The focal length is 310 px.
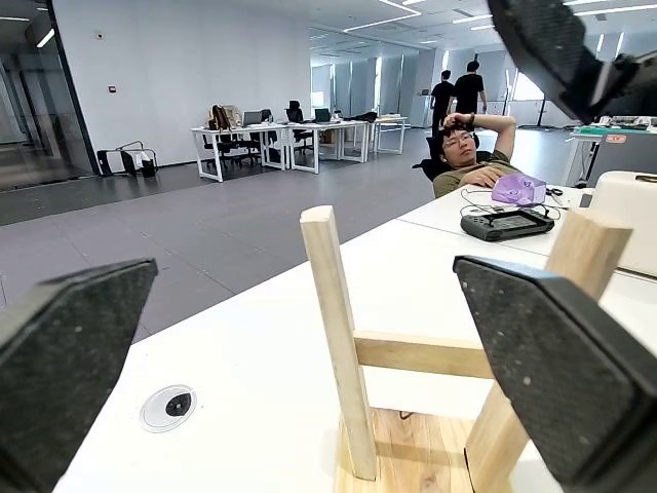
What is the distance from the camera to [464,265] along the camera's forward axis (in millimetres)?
93

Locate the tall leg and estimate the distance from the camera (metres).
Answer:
(337, 344), 0.180 metres

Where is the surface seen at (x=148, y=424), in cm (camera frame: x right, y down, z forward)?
(-15.8, 14.9, 27.9)

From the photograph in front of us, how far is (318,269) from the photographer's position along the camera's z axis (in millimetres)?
158

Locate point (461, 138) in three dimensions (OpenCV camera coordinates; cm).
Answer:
(61.4, -54.0, 139.8)

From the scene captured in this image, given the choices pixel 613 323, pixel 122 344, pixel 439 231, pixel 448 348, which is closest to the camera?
pixel 613 323

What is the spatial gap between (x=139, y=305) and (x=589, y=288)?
15.9 cm

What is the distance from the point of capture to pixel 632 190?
53.8 cm

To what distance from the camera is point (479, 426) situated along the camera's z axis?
20.2 centimetres

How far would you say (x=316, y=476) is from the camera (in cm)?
23.7

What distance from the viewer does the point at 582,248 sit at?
122mm

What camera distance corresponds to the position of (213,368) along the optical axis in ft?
1.129

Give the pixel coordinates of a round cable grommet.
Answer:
(167, 408)

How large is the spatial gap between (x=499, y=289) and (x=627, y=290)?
1.967ft

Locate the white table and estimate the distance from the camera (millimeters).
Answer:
[258, 340], 383 millimeters

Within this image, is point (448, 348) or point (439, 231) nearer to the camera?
point (448, 348)

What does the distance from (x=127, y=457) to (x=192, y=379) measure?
0.087 m

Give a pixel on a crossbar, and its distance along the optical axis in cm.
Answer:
[418,355], 19.1 cm

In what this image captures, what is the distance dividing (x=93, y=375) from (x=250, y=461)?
0.734 ft

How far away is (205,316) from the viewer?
426 millimetres

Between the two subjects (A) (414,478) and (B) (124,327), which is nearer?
(B) (124,327)
